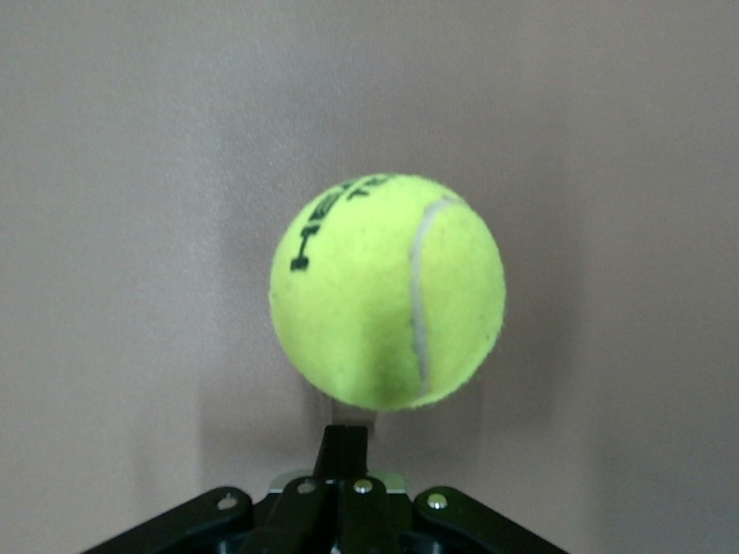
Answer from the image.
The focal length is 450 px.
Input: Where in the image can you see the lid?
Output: no lid in view
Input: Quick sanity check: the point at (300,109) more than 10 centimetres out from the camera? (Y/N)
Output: Y
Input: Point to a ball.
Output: (387,292)
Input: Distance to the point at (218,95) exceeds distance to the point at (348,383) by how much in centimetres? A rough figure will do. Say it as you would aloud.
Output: four centimetres
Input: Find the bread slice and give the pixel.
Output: not visible
